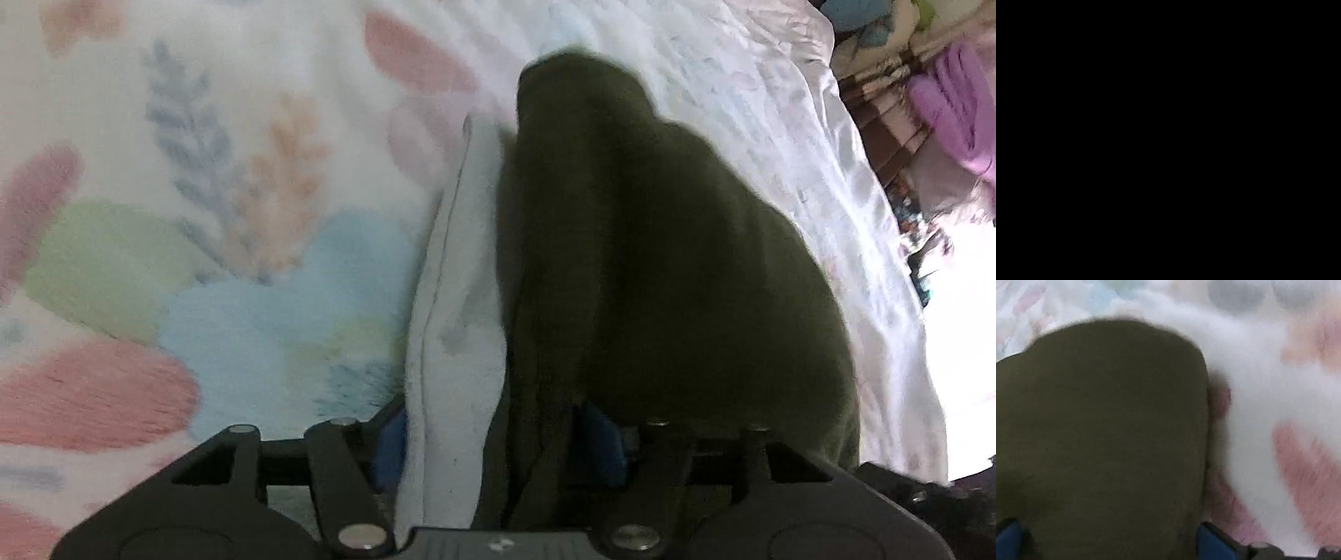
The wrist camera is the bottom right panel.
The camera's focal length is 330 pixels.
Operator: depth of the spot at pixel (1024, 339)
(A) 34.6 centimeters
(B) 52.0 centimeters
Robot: B
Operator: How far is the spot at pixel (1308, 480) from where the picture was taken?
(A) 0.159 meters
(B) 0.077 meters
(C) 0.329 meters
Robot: A
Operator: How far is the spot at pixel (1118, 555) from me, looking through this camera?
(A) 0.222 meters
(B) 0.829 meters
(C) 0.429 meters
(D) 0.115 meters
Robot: D
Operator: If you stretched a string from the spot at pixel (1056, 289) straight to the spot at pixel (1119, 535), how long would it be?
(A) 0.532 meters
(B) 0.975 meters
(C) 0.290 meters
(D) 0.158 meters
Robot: A
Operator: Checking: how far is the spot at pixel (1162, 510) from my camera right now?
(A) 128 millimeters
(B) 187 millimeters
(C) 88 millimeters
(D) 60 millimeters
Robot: A
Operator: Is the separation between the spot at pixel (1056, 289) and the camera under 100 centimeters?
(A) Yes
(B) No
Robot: A
